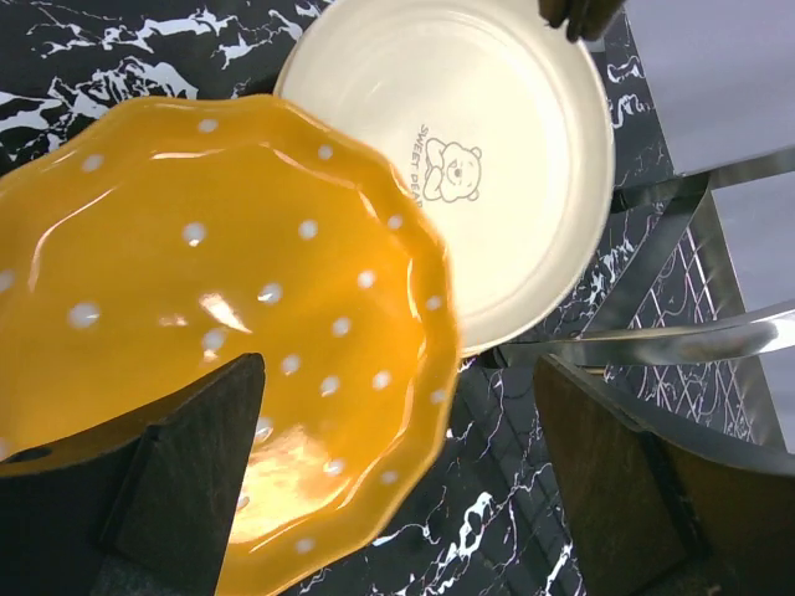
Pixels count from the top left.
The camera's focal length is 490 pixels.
Operator: Nearest to the fingers out of the cream plate seen at <478, 99> and the peach plate seen at <194, 235>?
Robot: peach plate
